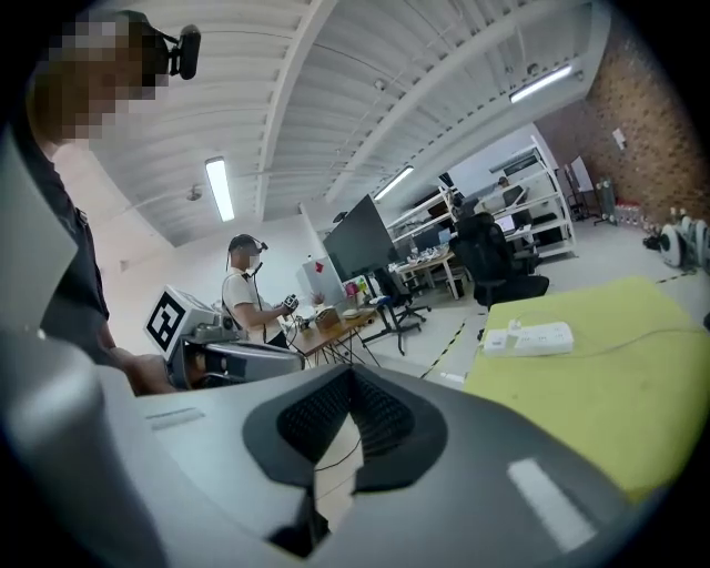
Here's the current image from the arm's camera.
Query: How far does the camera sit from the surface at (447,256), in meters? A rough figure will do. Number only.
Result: 2.51
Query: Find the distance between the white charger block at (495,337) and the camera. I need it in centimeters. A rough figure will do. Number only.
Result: 35
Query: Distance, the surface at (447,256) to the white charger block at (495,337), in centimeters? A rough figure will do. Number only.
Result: 251
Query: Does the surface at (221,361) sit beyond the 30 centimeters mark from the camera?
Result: no
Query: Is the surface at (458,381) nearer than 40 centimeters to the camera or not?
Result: no
